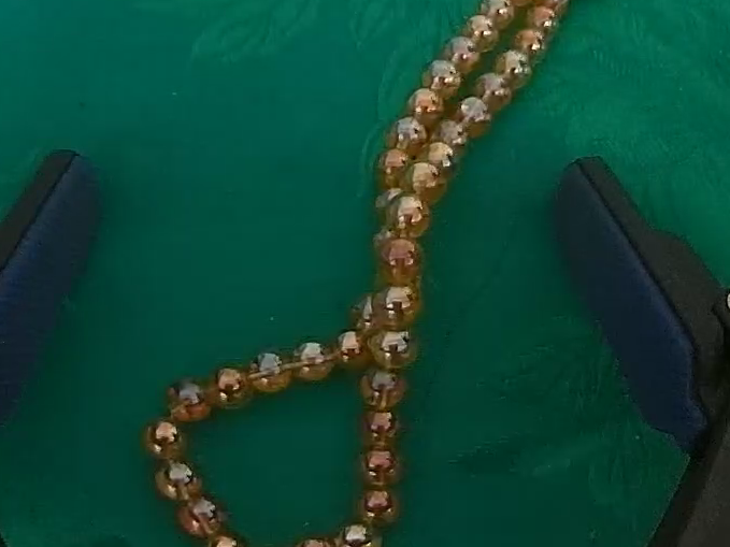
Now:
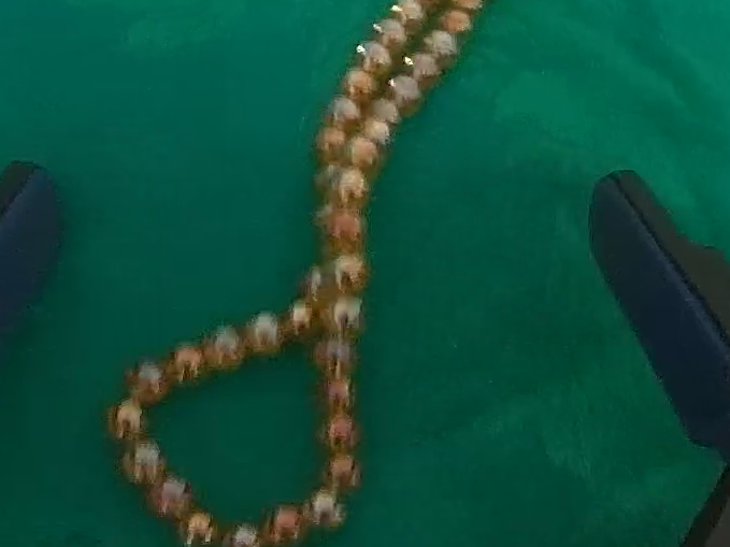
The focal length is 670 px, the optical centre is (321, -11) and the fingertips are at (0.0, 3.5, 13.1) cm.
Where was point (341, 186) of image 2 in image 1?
[399, 211]
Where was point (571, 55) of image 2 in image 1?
[648, 77]
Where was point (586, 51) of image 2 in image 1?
[664, 72]
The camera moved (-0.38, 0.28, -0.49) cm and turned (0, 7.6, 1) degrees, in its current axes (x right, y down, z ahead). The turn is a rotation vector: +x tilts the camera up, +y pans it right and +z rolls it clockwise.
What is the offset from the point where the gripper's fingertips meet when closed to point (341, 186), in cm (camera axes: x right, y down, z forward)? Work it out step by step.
In image 1: (399, 211)
Lens distortion: too large to triangulate
Depth ≈ 12.0 cm
Right of the camera = (x − centre x) × depth ÷ focal length = (341 − 321) × 12.0 ÷ 670 = 0.4 cm
Down from the camera = (y − centre y) × depth ÷ focal length = (186 − (-11)) × 12.0 ÷ 670 = 3.5 cm
Offset = (right, down, depth) − fingertips = (0.4, 3.5, 12.0) − (0.0, 3.5, 13.1) = (0.4, 0.0, -1.1) cm
Between the fingers? yes
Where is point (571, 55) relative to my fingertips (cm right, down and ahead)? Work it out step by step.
In image 1: (648, 77)
Lens distortion: too large to triangulate
Depth ≈ 14.6 cm
Right of the camera ≈ 5.8 cm
Down from the camera ≈ 1.5 cm
Offset = (right, down, depth) − fingertips = (5.8, 1.5, 14.6) − (0.0, 3.5, 13.1) = (5.8, -2.0, 1.5) cm
Between the fingers? no
